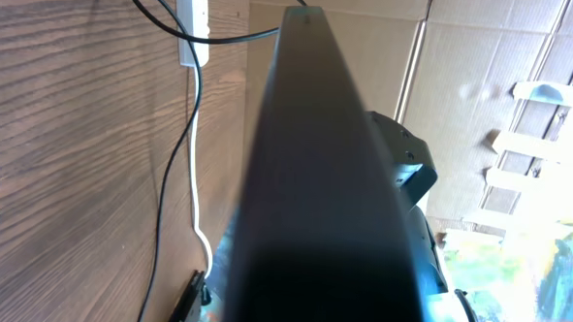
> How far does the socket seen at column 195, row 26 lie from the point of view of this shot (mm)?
Approximately 423 millimetres.
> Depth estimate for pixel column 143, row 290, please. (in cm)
Approximately 41.8 centimetres.
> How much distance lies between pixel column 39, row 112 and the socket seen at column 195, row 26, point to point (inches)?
My estimate is 10.0 inches.
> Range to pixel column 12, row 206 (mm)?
It's 212 millimetres away.
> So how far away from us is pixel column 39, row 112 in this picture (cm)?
Around 22.4 centimetres.
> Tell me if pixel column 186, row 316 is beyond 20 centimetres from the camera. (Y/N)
Y
